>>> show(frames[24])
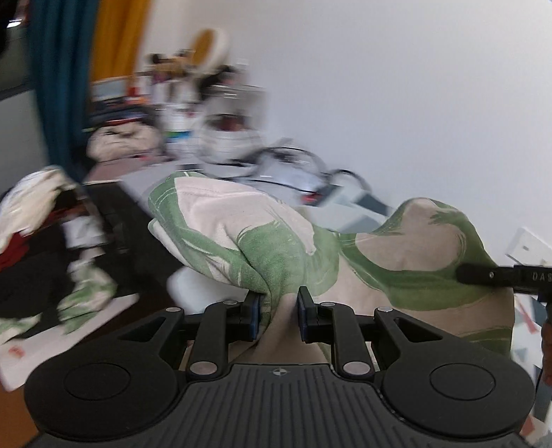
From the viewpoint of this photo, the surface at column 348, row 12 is 58.2 centimeters away.
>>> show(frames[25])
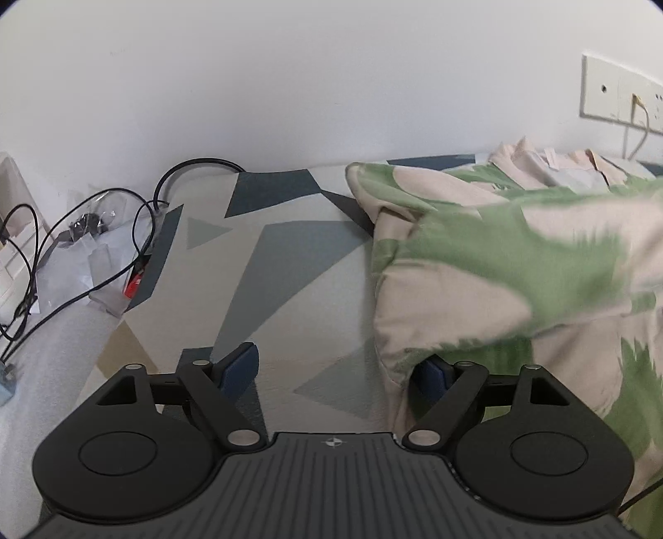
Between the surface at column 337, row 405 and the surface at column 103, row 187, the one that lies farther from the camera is the surface at column 103, row 187.
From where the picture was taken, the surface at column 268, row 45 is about 26.7 centimeters away.
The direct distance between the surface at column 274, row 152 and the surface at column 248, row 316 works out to 23.0 centimeters.
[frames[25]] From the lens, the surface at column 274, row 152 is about 35.6 centimeters away.
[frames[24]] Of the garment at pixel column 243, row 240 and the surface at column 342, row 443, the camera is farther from the garment at pixel column 243, row 240.
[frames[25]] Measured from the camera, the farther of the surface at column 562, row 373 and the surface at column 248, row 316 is the surface at column 248, row 316.
